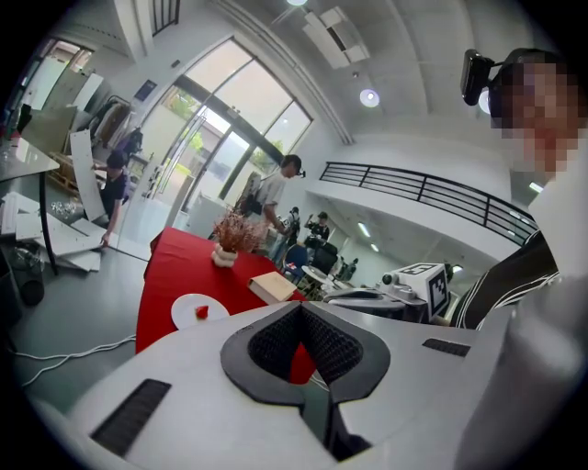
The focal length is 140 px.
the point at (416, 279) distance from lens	6.2in
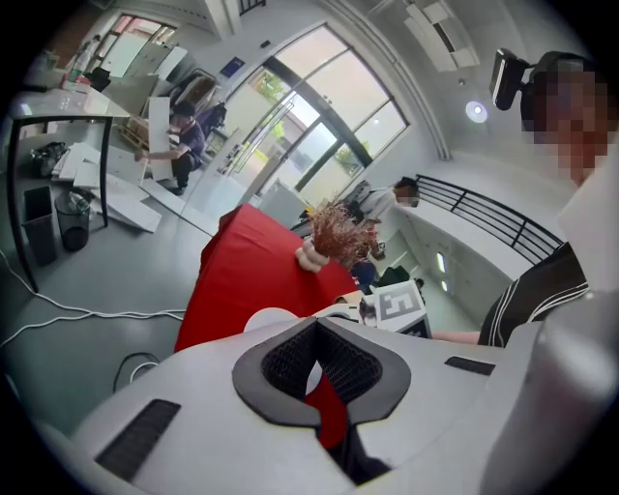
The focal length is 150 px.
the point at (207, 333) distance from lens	6.0in
